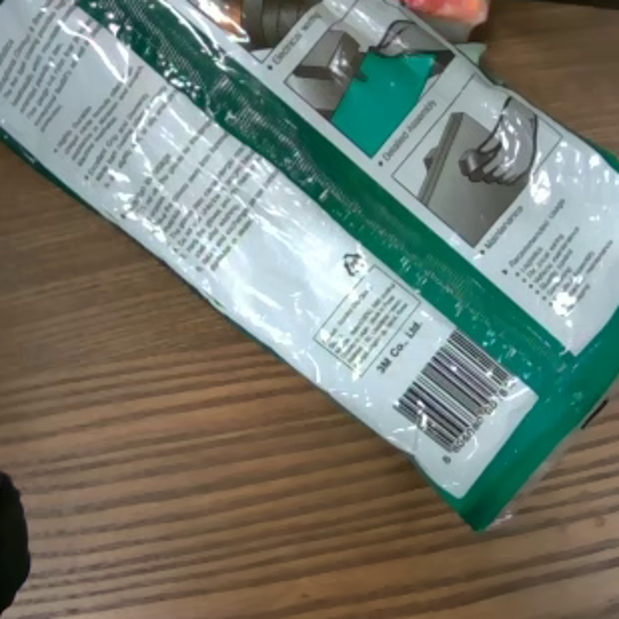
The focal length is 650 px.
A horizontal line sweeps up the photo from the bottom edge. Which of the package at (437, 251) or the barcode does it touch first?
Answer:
The barcode.
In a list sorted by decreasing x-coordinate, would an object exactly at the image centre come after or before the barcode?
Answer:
After.
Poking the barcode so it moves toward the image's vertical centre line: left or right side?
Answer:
Right.
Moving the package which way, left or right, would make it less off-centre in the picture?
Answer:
Left.
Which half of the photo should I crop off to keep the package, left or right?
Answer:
Left.
